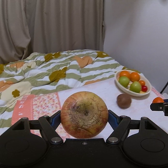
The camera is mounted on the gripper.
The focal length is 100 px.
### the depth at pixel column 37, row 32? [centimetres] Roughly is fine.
106 centimetres

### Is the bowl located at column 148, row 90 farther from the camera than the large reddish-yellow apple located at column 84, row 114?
yep

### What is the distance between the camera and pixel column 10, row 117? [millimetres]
459 millimetres

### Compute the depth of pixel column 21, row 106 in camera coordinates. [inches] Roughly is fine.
12 inches

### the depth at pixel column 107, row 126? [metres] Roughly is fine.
0.28 metres

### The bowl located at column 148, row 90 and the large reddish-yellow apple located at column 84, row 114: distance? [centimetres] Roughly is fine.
41 centimetres

